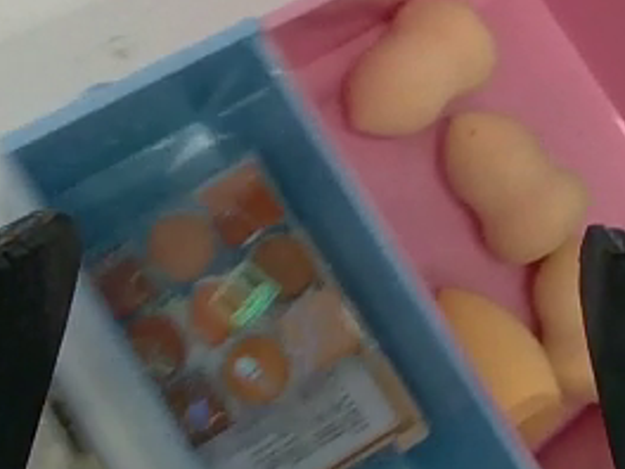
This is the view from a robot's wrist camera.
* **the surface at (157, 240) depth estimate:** 0.27 metres
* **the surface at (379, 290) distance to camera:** 0.26 metres
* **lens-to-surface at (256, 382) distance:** 0.27 metres
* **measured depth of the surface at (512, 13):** 0.36 metres
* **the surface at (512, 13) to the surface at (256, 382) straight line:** 0.18 metres
